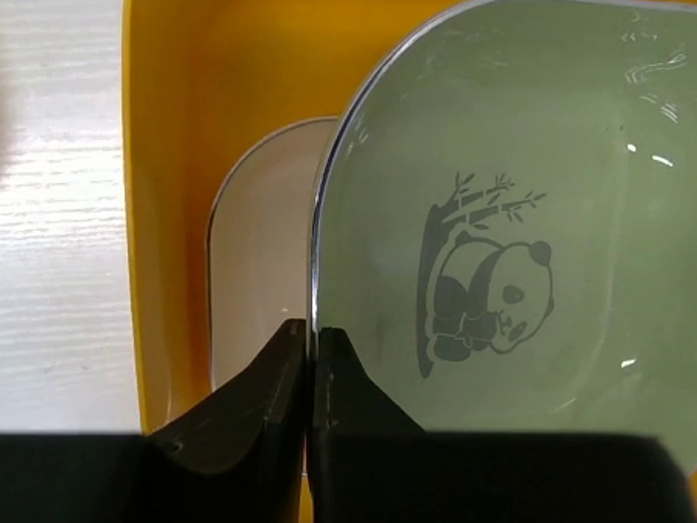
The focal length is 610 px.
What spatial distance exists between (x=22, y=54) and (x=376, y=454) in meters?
0.248

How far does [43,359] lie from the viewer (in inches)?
9.84

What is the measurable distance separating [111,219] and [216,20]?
8.9 cm

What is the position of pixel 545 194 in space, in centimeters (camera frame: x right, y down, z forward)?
(5.6, -1.9, 17.4)

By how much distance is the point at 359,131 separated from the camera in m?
0.147

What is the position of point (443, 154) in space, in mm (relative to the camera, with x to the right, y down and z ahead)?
(25, -28, 161)

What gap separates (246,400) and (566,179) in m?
0.122

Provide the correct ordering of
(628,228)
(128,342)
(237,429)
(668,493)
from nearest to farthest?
(668,493) → (237,429) → (628,228) → (128,342)

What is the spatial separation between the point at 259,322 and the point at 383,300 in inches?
3.15

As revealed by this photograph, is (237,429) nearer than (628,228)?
Yes

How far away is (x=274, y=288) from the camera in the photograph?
23.3 centimetres

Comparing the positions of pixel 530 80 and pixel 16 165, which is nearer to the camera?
pixel 530 80

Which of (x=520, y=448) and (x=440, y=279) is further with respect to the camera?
(x=440, y=279)

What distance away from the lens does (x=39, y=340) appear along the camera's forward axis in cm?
24.8

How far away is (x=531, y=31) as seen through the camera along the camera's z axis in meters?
0.145

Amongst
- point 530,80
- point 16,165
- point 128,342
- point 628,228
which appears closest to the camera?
point 530,80

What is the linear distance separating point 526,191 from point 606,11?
0.050 metres

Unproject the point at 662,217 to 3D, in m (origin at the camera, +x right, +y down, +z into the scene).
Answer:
(0.095, -0.013, 0.183)

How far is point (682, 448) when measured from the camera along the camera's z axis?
18.3 centimetres

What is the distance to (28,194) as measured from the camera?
23.7 cm

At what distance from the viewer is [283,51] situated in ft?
0.806

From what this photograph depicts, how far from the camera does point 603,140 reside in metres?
0.174

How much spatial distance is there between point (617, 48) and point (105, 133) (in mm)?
186
